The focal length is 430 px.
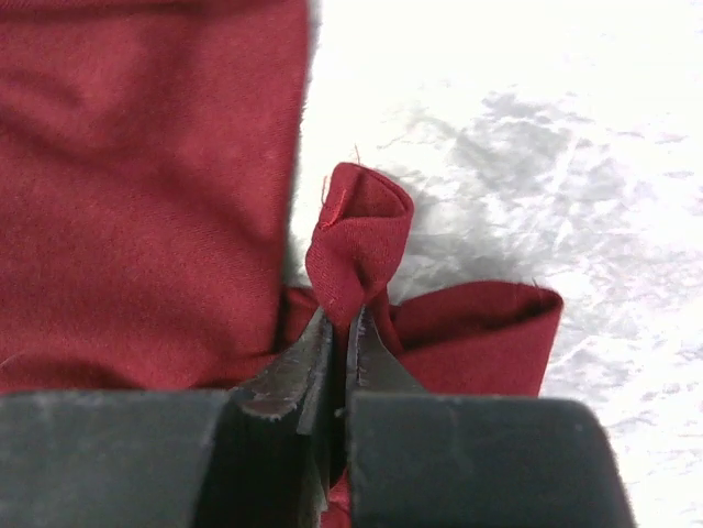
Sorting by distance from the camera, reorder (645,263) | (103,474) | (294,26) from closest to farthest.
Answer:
1. (103,474)
2. (294,26)
3. (645,263)

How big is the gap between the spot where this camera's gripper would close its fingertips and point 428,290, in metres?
0.032

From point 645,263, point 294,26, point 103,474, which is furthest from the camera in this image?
point 645,263

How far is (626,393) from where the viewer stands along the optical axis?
6.65 inches

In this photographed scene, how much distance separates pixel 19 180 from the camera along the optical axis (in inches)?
5.50

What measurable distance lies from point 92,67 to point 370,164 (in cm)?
9.2

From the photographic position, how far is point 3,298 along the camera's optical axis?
0.148 metres

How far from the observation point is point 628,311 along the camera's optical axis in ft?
0.522

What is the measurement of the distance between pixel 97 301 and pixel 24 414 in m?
0.133

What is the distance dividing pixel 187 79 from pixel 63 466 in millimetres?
132

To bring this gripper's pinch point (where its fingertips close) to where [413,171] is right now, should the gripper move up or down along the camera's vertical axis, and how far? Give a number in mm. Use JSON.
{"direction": "up", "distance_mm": 49}

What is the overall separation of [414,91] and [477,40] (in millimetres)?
24

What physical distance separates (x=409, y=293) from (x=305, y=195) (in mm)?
50

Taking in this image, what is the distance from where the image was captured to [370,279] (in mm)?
140

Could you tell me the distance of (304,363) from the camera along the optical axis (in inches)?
3.61

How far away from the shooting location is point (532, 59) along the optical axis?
0.441 feet

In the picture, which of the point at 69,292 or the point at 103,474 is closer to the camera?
the point at 103,474

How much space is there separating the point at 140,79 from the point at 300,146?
0.175ft

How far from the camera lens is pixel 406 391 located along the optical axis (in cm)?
7.7

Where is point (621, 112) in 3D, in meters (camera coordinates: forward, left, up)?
(0.139, -0.085, 0.048)

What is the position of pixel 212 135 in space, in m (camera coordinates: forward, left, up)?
(0.140, 0.048, 0.041)

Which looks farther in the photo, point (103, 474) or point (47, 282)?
point (47, 282)

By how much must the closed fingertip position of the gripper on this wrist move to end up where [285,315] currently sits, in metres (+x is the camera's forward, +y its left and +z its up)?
(0.008, 0.022, -0.001)

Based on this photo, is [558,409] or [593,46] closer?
[558,409]

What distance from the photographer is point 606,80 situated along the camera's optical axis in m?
0.136

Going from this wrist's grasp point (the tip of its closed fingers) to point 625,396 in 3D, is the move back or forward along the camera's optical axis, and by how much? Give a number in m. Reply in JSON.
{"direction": "forward", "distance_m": 0.020}

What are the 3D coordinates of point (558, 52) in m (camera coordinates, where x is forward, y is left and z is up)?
(0.134, -0.062, 0.066)
